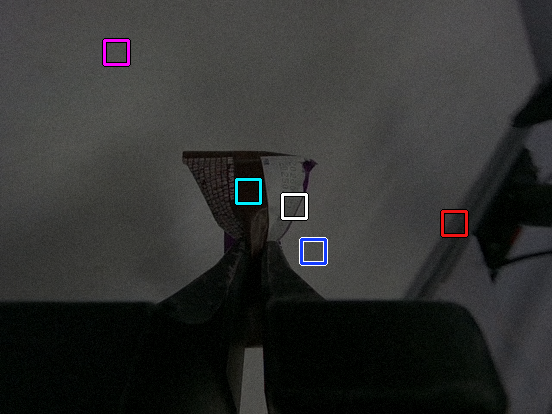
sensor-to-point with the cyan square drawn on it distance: 14.0 centimeters
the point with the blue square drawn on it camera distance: 29.9 centimeters
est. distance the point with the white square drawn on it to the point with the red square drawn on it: 36.0 centimeters
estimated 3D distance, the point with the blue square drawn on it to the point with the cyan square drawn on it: 17.2 centimeters
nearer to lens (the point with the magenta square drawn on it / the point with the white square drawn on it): The point with the white square drawn on it
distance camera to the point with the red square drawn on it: 42.7 centimeters
